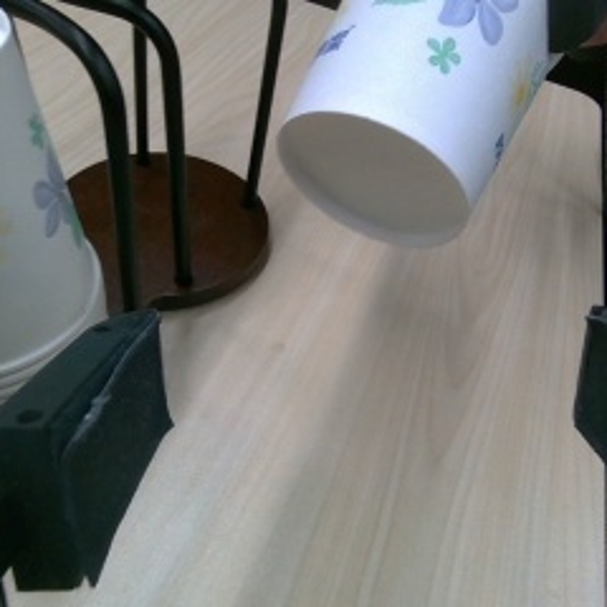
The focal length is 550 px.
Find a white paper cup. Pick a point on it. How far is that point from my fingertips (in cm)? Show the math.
Where the fingertips would meet: pixel (366, 340), depth ≈ 11.4 cm
White paper cup: pixel (428, 69), depth ≈ 12.1 cm
Ahead = object depth − fingertip depth = 12.1 − 11.4 = 0.7 cm
Right of the fingertips ≈ 1.5 cm
Down from the fingertips ≈ -6.0 cm
Distance = √(ahead² + right² + down²) = √(0.7² + 1.5² + (-6.0)²) = 6.2 cm
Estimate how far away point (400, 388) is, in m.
0.243
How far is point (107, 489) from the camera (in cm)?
7.5
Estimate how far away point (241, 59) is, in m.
0.419
